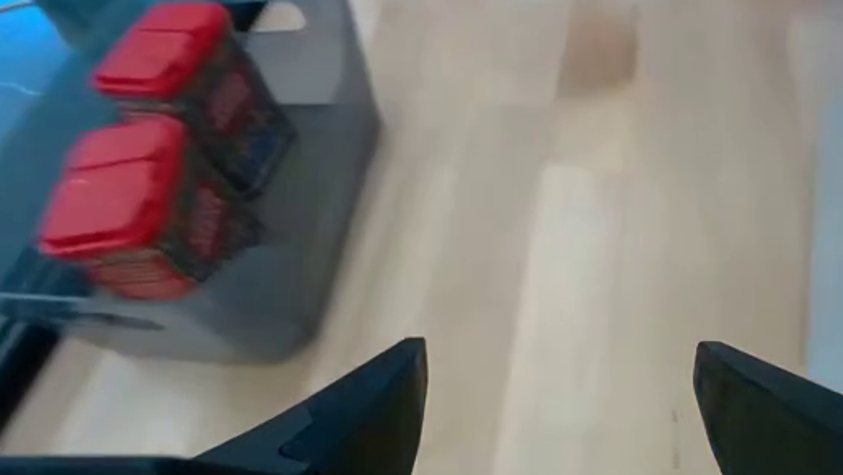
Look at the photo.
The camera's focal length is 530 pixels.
- Quick one: is the gripper right or left of the red blocky spice jar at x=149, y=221 in the frame?
- right
- What's the sideways direction that gets the gripper in line with the red lid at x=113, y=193?
- left
- fingertips short of the red lid after moving the gripper 57 millimeters forward?
- yep
